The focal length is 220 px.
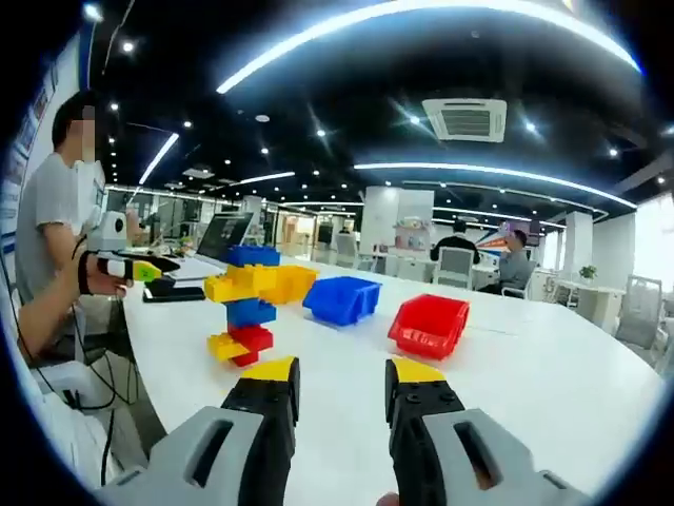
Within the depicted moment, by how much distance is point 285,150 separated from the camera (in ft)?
12.925

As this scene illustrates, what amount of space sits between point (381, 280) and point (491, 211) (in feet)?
16.360

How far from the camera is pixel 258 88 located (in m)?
2.116

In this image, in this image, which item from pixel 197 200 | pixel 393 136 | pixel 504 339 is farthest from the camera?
pixel 197 200

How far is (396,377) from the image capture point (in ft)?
0.283

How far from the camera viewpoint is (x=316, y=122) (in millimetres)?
3004

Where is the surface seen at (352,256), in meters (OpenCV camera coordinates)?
(0.145, 0.032, 3.159)

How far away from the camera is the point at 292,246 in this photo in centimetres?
476.1

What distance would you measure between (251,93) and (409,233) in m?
3.576

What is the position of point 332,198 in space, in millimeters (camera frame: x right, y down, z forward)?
(-215, -1221, 4762)

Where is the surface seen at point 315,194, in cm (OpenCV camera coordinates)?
(-58.7, -132.1, 475.3)

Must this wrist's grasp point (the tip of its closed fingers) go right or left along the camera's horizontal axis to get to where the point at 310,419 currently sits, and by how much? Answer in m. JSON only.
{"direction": "left", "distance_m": 0.044}

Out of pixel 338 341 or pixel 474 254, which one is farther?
pixel 474 254

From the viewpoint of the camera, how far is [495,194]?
4.316 meters

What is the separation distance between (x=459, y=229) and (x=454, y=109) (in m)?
1.499

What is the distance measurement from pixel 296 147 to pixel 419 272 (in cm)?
314.6

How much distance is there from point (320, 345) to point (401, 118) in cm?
314.2

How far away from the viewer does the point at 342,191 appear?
4.807m

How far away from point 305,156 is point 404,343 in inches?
176.01

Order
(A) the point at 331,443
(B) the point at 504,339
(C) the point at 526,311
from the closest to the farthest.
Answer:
(A) the point at 331,443 < (B) the point at 504,339 < (C) the point at 526,311

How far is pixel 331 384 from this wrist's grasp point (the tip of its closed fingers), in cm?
16.3

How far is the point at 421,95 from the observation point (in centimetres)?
199.7

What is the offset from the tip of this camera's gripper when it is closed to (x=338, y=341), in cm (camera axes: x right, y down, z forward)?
(-1.8, 10.0, 25.1)

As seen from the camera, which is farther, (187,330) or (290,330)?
(290,330)

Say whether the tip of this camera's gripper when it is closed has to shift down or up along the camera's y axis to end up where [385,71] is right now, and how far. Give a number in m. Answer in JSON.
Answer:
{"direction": "up", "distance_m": 1.997}

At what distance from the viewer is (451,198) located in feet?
15.666

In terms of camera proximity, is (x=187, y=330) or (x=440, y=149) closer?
(x=187, y=330)
